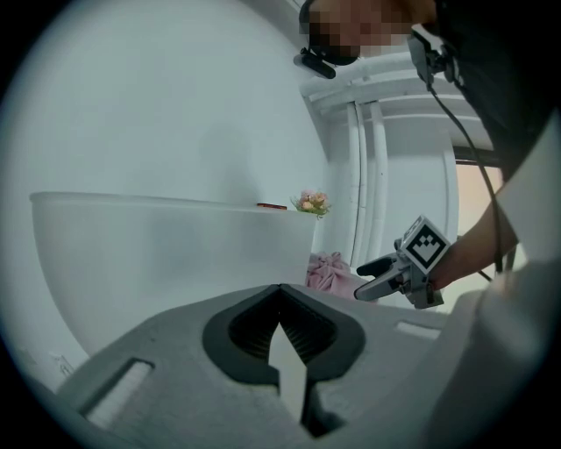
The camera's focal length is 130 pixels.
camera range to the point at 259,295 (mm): 87
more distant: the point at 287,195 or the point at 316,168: point at 316,168
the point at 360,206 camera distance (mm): 848
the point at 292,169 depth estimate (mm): 803
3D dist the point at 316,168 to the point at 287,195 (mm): 453
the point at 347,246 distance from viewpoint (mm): 896
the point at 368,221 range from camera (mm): 872
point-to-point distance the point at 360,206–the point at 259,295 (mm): 967
